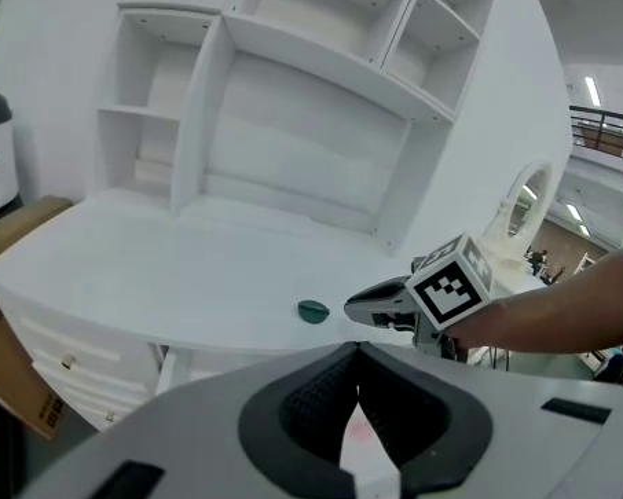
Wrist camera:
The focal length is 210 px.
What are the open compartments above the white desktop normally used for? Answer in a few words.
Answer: Storing or displaying items
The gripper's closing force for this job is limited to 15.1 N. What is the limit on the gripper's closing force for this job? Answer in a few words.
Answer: 15.1 N
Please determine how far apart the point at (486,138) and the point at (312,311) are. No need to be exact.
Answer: 1160 mm
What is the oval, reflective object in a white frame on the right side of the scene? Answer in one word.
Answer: Mirror
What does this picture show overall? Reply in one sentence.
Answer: A wrist or hand-held gripper camera looks over a white desk with shelves, where a small dark green object lies near another gripper carrying a patterned cube.
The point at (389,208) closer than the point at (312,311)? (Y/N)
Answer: N
